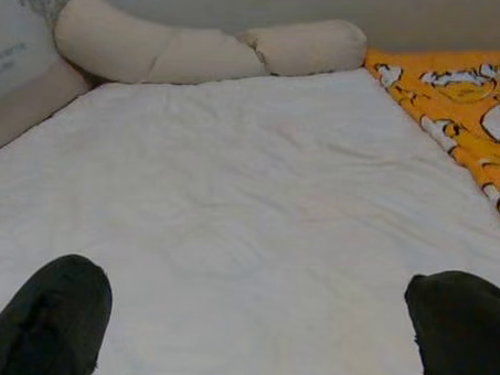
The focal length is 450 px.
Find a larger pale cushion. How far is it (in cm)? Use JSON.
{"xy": [325, 46], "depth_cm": 103.3}
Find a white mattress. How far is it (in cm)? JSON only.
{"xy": [261, 217], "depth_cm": 53.0}
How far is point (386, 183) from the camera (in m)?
0.576
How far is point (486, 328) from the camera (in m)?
0.076
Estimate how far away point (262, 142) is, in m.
0.720
